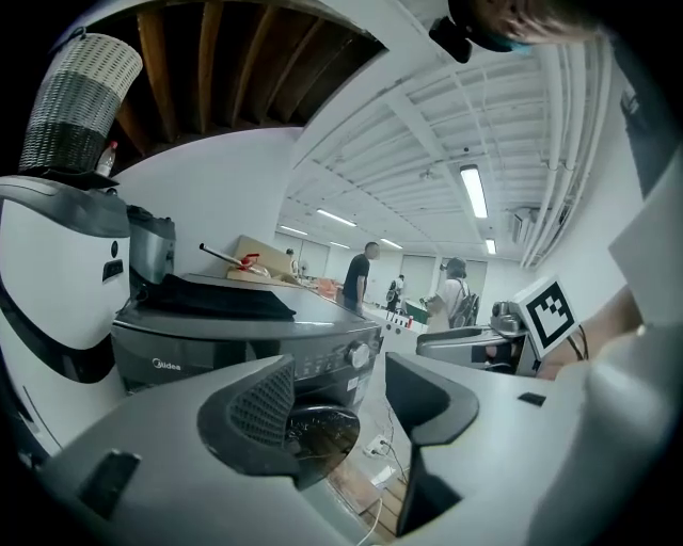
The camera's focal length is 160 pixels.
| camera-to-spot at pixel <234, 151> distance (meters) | 1.15 |
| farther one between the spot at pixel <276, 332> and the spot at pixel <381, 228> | spot at pixel <381, 228> |
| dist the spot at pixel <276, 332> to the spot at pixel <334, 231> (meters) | 5.56 |
